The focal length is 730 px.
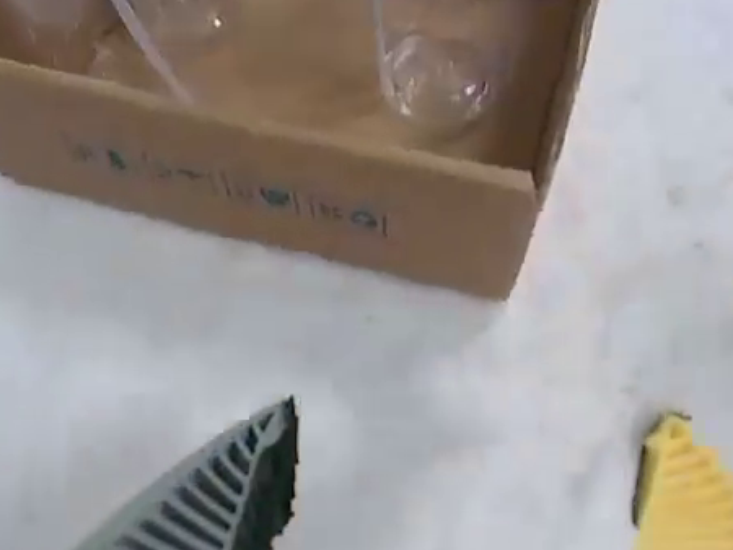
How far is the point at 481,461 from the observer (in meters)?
0.170

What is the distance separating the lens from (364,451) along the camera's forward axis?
0.171 metres

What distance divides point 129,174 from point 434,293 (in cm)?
8.3

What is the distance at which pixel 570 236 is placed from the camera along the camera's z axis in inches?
7.83

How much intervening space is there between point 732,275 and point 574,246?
0.131 feet

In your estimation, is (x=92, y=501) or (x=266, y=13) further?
(x=266, y=13)

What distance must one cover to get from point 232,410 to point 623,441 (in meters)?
0.091

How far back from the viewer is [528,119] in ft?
0.713

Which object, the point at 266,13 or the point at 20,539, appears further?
the point at 266,13

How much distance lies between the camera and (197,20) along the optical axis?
238 mm

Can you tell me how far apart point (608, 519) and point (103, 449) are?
115 mm

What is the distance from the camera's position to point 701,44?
232 millimetres

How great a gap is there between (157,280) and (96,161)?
0.034 meters

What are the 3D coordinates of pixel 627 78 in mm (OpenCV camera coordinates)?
(80, -60, 225)

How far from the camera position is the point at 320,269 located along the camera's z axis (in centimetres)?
19.5

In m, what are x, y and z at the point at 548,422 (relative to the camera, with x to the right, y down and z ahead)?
(0.043, 0.034, 0.174)

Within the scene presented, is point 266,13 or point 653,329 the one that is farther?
point 266,13

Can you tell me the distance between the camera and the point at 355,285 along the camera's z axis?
19.2 centimetres

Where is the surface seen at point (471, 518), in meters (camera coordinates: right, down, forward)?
(0.023, 0.054, 0.163)

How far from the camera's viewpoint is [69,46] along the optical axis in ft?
0.662

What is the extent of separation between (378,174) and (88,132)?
0.072 metres
